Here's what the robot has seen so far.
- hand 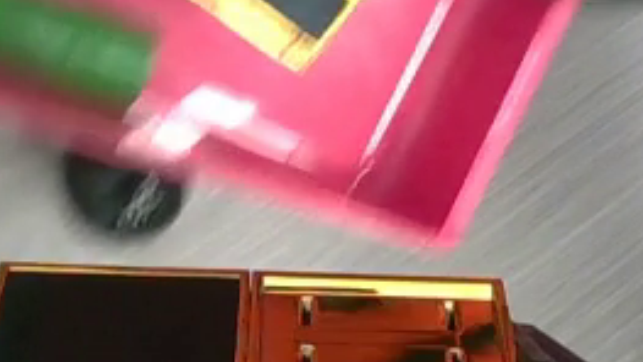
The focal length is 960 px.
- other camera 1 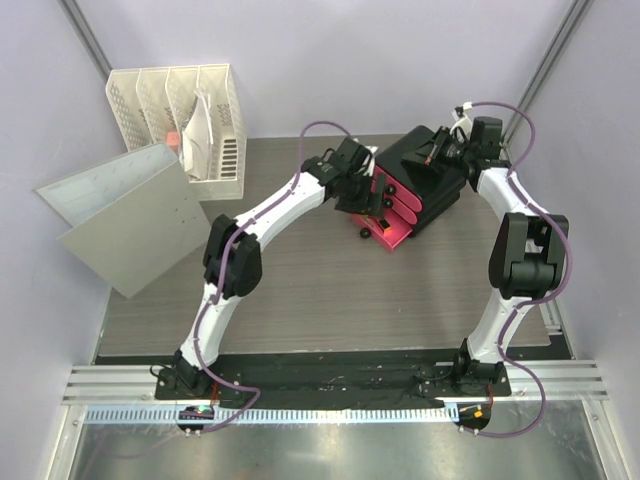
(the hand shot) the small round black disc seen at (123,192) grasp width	15 millimeters.
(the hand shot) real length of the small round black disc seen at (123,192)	26 millimeters.
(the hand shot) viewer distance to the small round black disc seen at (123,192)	207 millimeters.
